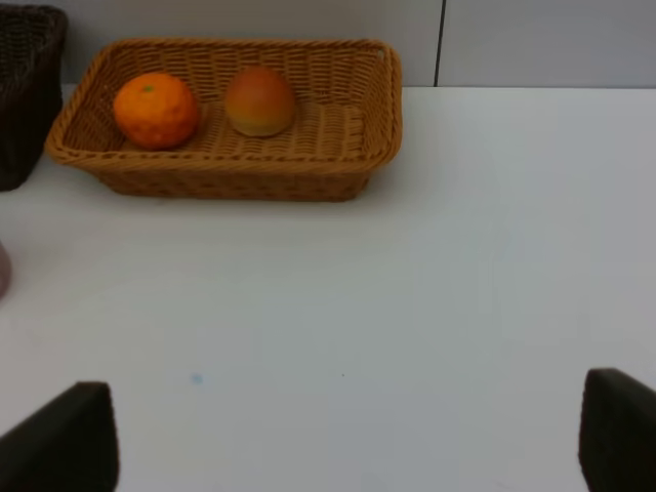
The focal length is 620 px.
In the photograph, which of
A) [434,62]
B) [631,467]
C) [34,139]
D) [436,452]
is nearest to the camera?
[631,467]

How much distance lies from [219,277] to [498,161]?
27.9 centimetres

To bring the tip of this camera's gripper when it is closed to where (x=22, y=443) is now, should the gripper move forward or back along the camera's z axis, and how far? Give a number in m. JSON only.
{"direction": "back", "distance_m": 0.027}

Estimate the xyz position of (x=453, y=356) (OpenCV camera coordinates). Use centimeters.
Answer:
(8.6, 7.7, 44.0)

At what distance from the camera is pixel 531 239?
0.514m

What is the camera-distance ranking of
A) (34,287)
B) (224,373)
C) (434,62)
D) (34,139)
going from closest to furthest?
1. (224,373)
2. (34,287)
3. (34,139)
4. (434,62)

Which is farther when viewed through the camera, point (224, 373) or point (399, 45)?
point (399, 45)

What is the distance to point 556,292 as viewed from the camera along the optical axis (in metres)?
0.476

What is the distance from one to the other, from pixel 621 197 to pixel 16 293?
19.88 inches

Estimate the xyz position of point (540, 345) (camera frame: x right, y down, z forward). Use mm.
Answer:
(148, 70, 444)

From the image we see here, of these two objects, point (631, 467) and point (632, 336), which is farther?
point (632, 336)

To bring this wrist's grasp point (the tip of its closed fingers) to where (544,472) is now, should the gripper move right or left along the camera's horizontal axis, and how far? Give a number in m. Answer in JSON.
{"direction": "right", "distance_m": 0.128}

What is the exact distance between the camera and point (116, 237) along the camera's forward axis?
0.531 meters

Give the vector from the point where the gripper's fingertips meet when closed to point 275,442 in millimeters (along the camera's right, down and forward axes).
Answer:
(-38, 95, 281)

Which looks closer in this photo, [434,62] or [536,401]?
[536,401]

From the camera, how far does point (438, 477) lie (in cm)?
38.3

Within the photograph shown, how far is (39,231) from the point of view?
539 mm

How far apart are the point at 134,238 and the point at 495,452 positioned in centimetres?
33.0

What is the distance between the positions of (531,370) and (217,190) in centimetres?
29.2

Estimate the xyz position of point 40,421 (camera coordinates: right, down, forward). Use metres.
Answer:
(-0.046, 0.028, 0.099)

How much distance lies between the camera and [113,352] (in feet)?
1.482

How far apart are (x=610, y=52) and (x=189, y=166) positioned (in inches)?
17.12

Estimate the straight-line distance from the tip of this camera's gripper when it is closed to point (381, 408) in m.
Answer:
0.306

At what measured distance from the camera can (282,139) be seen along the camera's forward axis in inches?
23.65

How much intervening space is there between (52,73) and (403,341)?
1.350 feet

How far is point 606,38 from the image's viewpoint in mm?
621

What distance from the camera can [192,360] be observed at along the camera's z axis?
1.460 feet
